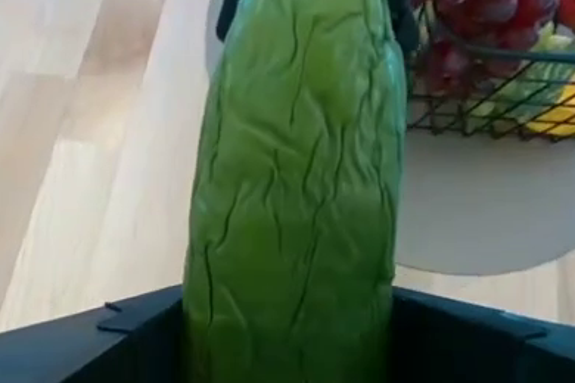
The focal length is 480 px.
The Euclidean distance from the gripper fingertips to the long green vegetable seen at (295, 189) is 4.0 centimeters.
